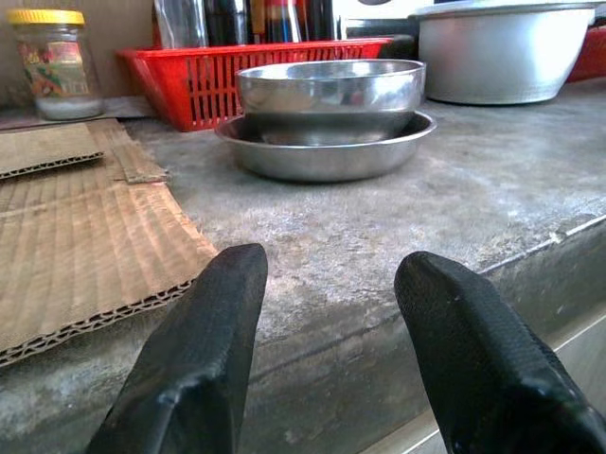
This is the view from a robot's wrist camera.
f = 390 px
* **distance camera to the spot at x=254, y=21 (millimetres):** 452
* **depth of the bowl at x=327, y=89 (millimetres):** 240
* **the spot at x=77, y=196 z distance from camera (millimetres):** 234
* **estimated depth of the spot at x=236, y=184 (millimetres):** 262
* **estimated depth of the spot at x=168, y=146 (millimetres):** 365
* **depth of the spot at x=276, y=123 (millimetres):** 264
